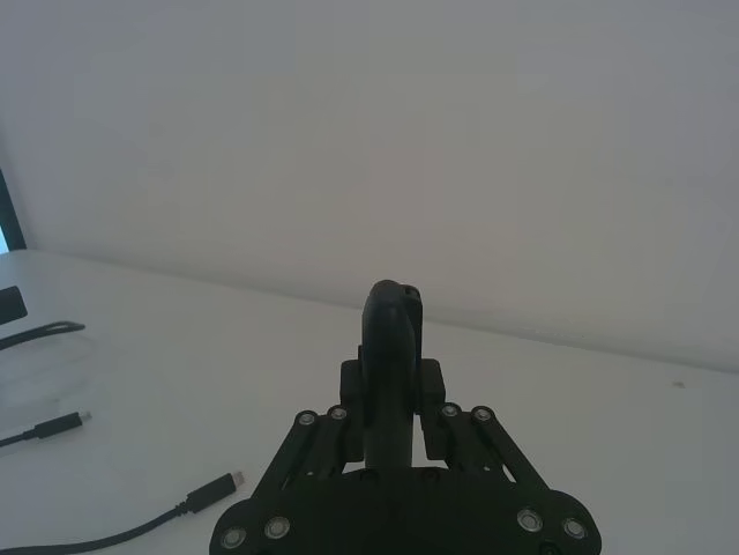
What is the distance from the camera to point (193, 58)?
49.0 centimetres

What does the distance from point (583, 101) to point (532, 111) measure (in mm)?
40

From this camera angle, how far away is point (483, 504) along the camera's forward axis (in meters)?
0.102

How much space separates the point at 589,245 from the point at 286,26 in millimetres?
354

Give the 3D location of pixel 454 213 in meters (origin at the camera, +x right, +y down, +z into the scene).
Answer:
(0.085, -0.063, 0.446)

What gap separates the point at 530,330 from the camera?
0.462m

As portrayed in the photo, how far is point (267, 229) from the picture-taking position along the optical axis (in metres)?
0.536

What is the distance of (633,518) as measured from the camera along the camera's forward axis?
0.845 feet

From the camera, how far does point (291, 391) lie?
340 millimetres

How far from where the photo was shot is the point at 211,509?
0.249 m

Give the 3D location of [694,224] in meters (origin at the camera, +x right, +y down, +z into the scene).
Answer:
(0.270, -0.044, 0.372)

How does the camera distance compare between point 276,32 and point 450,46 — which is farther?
point 276,32

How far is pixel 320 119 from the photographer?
1.514ft

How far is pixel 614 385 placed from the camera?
37.0 centimetres

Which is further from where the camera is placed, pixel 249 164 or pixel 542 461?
pixel 249 164

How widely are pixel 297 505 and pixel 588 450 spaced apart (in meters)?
0.266

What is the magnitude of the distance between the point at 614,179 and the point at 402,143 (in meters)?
0.190

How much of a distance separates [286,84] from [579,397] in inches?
15.59

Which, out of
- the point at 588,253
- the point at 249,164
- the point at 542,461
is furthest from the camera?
the point at 249,164

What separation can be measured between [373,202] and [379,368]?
342 mm

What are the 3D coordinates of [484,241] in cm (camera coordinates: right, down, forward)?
(11.4, -3.6, 44.5)

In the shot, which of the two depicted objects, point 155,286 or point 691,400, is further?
point 155,286

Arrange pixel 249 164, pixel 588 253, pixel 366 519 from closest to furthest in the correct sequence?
pixel 366 519 → pixel 588 253 → pixel 249 164
